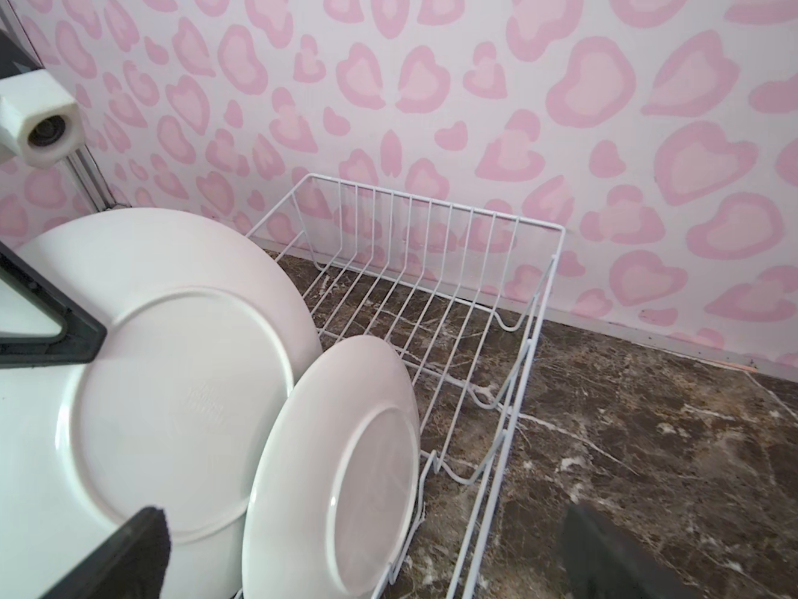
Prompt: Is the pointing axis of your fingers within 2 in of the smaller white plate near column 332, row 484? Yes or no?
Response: no

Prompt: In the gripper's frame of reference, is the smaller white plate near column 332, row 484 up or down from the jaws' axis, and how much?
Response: down: 0.097 m

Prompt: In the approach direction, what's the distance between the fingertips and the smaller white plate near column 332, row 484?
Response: 0.093 m

